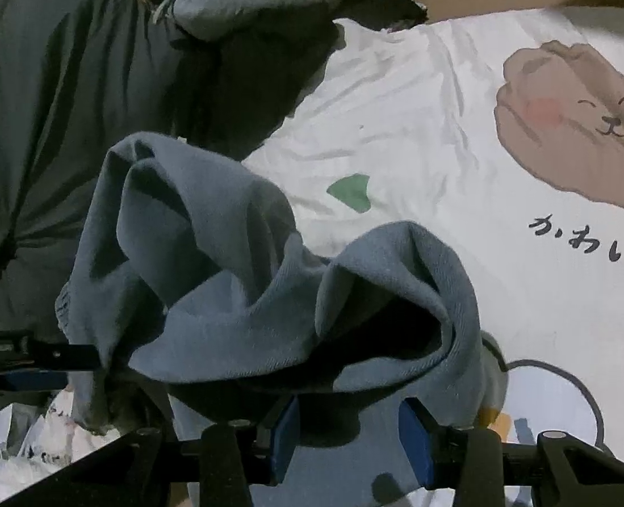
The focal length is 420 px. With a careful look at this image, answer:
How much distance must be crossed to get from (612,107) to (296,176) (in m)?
0.31

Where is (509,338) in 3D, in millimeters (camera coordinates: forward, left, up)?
(223, -114, -48)

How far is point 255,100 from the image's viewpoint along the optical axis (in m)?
0.51

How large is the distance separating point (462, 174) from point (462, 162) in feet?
0.05

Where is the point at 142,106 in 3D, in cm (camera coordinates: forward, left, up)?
(60.2, 27.0, 23.7)

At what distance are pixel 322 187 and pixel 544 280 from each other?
234mm

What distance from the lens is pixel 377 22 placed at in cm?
54.1

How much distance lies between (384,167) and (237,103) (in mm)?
251

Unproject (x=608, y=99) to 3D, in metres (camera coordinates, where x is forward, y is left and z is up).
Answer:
(0.260, -0.229, 0.133)

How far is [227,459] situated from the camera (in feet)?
0.25

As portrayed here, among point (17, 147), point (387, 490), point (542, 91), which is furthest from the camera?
point (17, 147)

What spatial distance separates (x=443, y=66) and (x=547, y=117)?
0.16 meters

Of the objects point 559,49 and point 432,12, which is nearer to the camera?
point 559,49

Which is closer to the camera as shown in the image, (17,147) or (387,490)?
(387,490)

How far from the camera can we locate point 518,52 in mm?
354

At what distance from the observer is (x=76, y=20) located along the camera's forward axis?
528 millimetres

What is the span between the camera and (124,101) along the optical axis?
1.937 feet

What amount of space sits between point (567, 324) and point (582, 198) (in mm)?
93

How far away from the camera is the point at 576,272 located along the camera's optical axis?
218mm

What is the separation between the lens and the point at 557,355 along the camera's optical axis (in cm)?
20.0

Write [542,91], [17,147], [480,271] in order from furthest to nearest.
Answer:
[17,147] → [542,91] → [480,271]

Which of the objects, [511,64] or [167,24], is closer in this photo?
[511,64]

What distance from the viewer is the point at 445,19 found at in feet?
1.70
